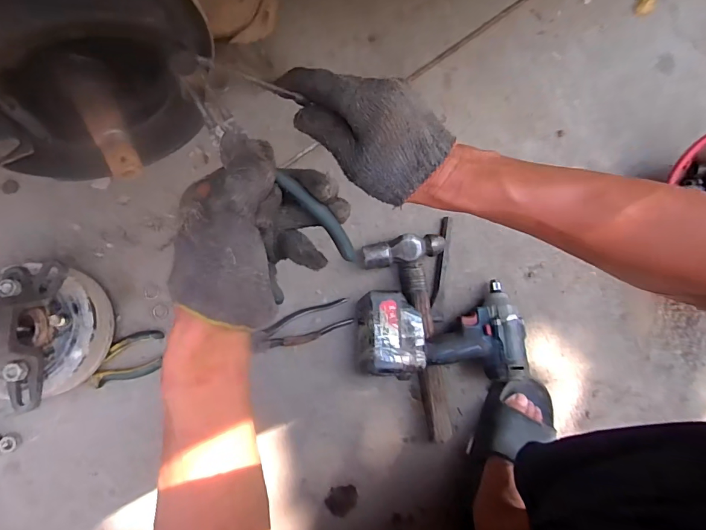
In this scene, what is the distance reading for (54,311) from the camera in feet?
1.611

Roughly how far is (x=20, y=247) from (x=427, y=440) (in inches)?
25.73

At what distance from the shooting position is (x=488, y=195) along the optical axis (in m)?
0.320

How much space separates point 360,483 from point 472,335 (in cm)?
27.8

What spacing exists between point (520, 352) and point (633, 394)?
0.880 ft

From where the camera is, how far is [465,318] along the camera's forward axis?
0.614 meters

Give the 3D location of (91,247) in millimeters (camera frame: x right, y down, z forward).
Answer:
(-371, -25, 566)

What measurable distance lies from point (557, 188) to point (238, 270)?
0.789ft

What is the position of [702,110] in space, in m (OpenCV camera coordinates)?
(0.630, -0.279, 0.752)

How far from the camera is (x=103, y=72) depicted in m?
0.265

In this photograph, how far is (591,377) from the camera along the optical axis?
686 millimetres

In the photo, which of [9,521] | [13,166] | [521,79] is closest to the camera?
[13,166]

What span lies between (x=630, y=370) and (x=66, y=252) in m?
0.904

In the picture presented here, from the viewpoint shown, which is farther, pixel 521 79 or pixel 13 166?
pixel 521 79

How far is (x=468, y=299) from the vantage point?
0.663 metres

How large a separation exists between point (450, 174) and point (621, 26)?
2.100 ft

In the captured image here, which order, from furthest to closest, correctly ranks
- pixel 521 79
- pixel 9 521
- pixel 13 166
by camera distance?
pixel 521 79 > pixel 9 521 > pixel 13 166

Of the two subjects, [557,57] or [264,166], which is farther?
[557,57]

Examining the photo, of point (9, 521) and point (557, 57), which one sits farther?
point (557, 57)

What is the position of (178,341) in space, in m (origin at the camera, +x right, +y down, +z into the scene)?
(-0.120, 0.053, 0.274)

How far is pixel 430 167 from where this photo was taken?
1.070 feet

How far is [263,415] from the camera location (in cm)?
58.8

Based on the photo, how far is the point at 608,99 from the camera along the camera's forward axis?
2.325ft
